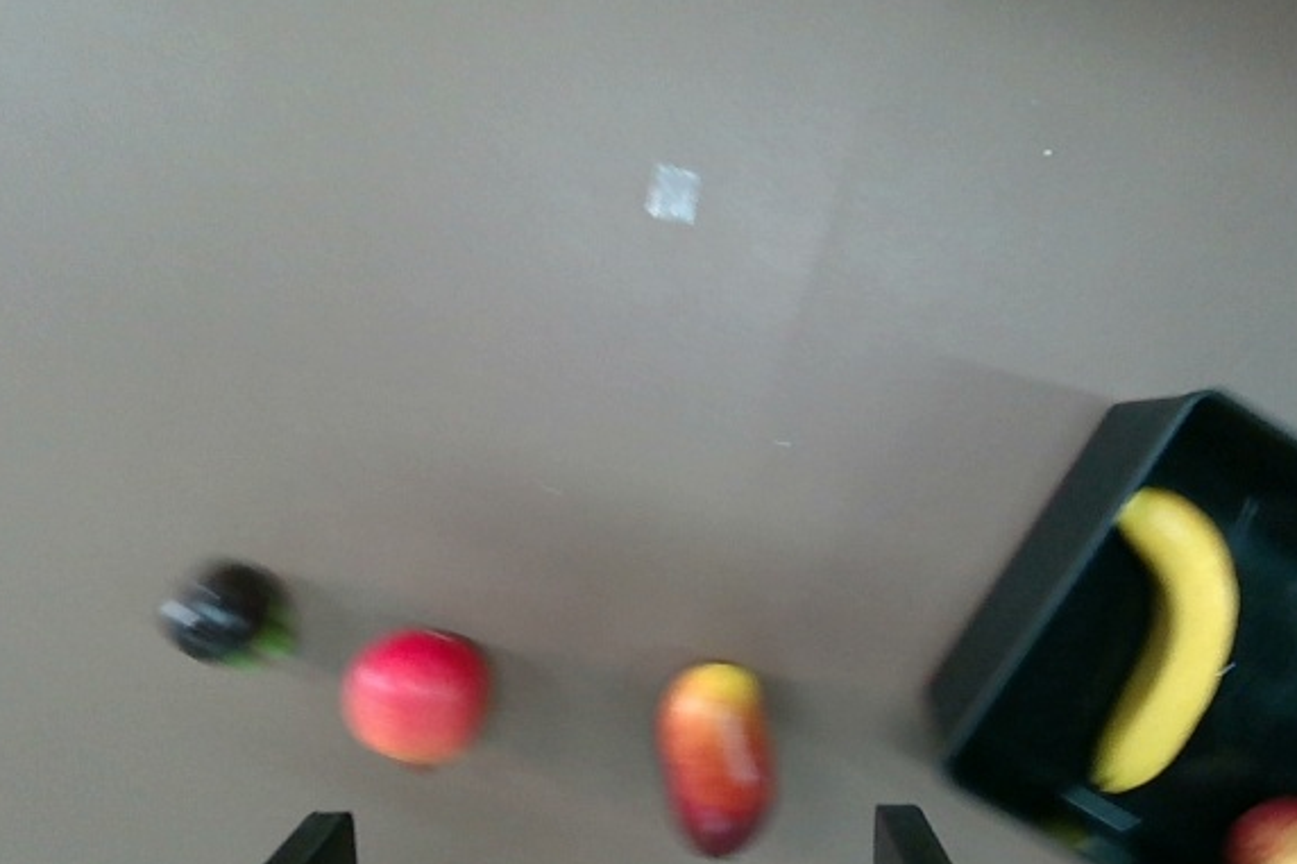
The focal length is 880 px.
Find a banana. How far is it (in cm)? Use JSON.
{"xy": [1171, 690], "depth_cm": 51.0}
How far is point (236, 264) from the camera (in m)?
0.533
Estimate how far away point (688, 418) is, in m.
0.534
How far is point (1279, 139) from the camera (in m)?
0.489
